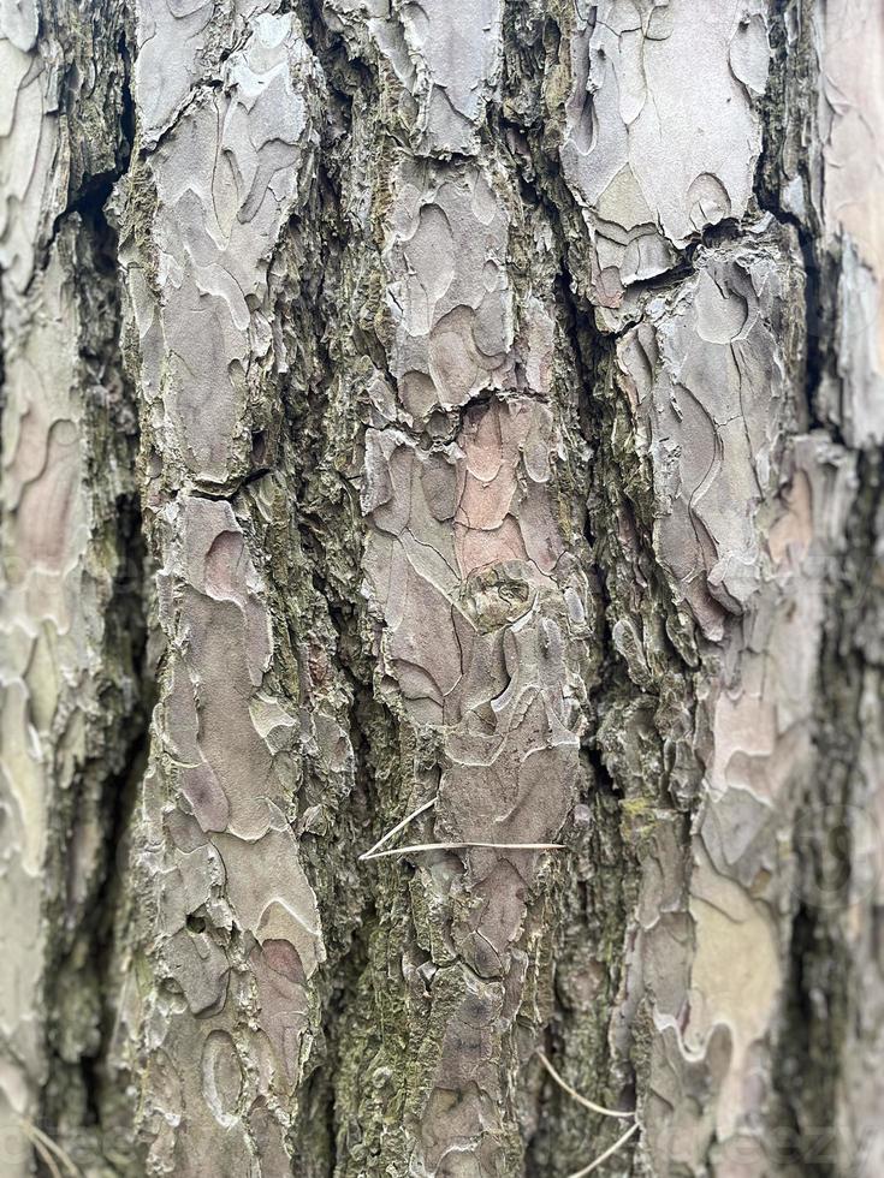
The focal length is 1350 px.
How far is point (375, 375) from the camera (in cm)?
35.6
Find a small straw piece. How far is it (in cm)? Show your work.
Location: (439, 846)
Edge pixels: (369, 846), (564, 846)
Apparent span = 564 - 369 = 195 px
Actual span ≈ 5.2 cm
Distance = focal length * actual span / apparent span = 1350 * 5.2 / 195 = 36.0 cm
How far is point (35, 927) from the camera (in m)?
0.388
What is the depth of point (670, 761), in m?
0.371
